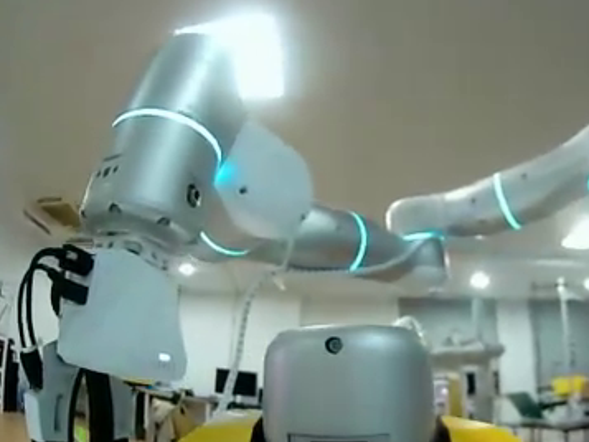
Estimate the distance that separates the spot at [583, 292] and the spot at [560, 233]. Measure in metres. Tell me briefly.
Answer:
Just about 1.60m.
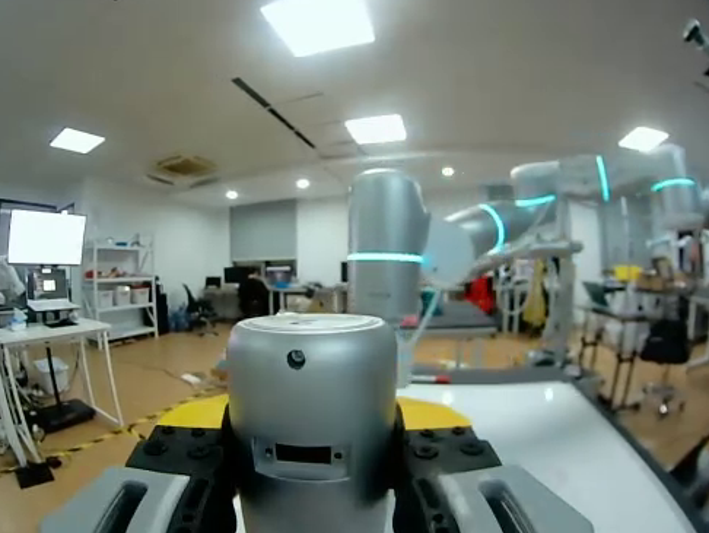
Estimate the distance that separates the spot at [244, 250] and the spot at [97, 265]. Measure in metres. Tell me briefly.
Answer:
Just about 2.76m.
